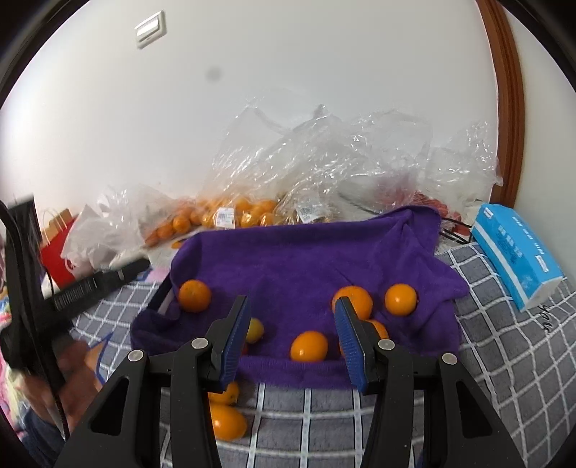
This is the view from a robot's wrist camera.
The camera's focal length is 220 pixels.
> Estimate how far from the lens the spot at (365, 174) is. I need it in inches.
I'd say 11.3 in.
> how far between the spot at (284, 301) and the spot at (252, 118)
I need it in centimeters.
About 27.1 cm, straight-line.
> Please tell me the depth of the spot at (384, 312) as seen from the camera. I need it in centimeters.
Looks like 21.0 cm.
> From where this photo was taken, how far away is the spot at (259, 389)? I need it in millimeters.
170 mm or so.
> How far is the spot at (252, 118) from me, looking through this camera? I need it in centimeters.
Roughly 30.1 cm from the viewpoint.
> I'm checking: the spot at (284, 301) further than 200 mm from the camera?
Yep
